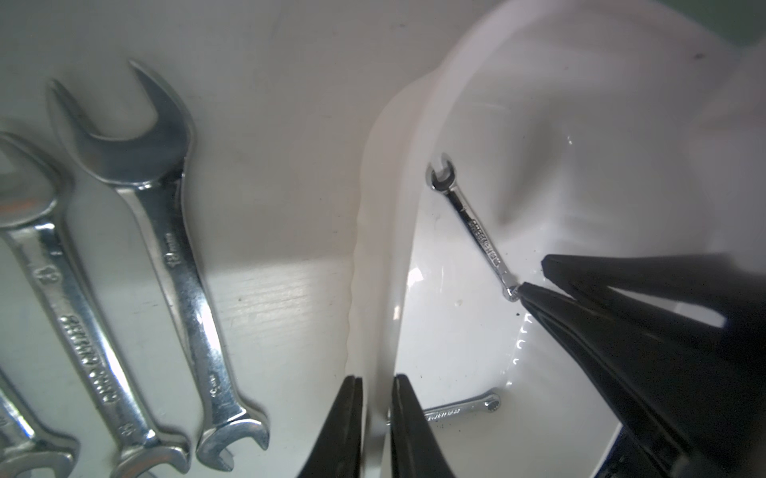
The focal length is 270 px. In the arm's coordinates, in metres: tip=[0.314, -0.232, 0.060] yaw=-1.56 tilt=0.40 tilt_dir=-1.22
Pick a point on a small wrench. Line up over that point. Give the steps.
Small wrench: pixel (443, 183)
Spot straight below the gripper: (344, 308)
Offset right in the picture ≈ 0.051 m
Offset up in the picture ≈ 0.058 m
Picture right, in the arm's axes = (cos(yaw), sin(yaw)) = (cos(-1.56), sin(-1.56)) = (0.011, -1.000)
Picture up, in the arm's axes = (-sin(yaw), cos(yaw)) = (1.000, 0.011)
Move = offset right · picture right + offset up · picture up = 0.051 · (0.011, -1.000) + 0.058 · (1.000, 0.011) = (0.059, -0.050) m
Target = tip + move = (0.314, -0.232) + (0.059, -0.050) = (0.373, -0.282) m
Length of the move = √(0.059² + (-0.050)²) = 0.077 m
Lined up before the move (within 0.02 m)? 0.077 ≥ 0.02, so no
